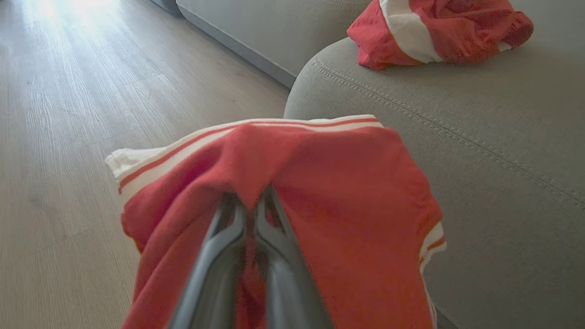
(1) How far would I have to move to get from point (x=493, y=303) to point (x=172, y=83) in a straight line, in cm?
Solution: Approx. 108.3cm.
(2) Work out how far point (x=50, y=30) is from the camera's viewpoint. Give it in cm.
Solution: Approx. 148.4cm.
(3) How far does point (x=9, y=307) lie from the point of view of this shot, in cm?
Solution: Approx. 48.4cm.
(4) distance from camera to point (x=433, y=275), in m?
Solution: Approx. 0.415m.
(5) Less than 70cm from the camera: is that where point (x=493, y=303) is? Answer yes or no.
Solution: Yes.
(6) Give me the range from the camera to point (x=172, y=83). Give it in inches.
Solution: Approx. 42.0in.
